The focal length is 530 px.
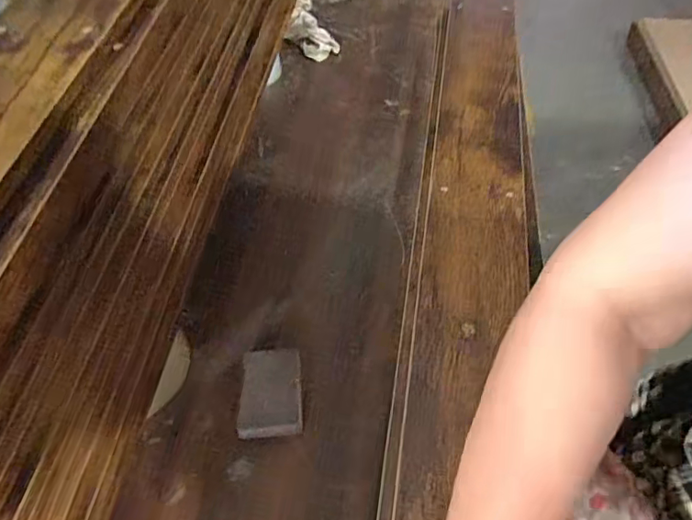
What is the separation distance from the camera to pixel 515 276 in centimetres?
48.9

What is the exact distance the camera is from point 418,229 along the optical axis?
544mm

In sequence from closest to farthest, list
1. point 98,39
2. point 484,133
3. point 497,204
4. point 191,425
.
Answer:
1. point 98,39
2. point 191,425
3. point 497,204
4. point 484,133

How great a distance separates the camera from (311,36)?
81.5cm

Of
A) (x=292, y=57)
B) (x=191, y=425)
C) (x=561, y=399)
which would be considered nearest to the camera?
(x=561, y=399)

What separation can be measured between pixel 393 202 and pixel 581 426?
367 millimetres

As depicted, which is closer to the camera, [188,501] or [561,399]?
[561,399]

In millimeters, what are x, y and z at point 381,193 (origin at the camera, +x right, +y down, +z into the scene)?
(41, -78, 617)

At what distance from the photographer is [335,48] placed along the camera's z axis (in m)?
0.814

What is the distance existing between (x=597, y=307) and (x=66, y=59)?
0.368 metres

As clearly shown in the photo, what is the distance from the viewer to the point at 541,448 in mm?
277

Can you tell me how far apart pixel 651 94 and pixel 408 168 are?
1878 mm

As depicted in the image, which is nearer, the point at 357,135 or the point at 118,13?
the point at 118,13

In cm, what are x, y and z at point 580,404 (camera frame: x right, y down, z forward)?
(12.7, 7.8, 28.5)

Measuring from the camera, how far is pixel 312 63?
81.2cm

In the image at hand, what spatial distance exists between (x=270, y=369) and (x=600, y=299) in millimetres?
277

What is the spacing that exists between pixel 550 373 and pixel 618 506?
102 mm

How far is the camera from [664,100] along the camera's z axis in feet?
6.737

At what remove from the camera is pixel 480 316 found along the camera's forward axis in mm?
459

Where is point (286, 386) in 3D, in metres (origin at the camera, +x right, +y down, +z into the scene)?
(-0.051, 0.108, 0.450)

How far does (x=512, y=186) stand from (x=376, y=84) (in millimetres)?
313

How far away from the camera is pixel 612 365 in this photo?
0.288m

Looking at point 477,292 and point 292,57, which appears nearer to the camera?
point 477,292
